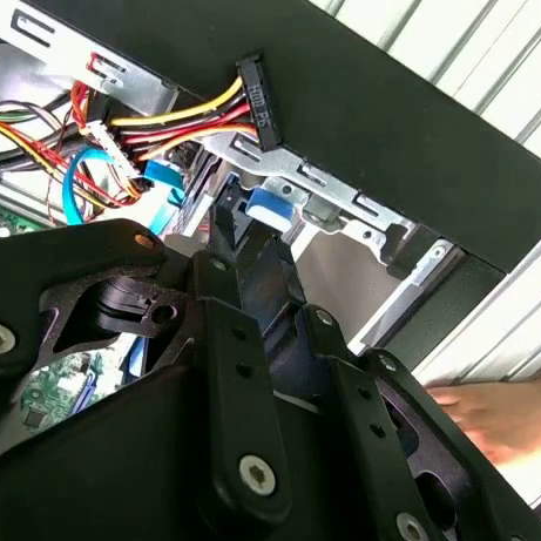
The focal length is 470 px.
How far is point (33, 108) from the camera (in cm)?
27.1
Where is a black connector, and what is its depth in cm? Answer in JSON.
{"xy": [257, 88], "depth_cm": 11.9}
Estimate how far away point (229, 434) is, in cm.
6.8
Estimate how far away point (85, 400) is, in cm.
40.4
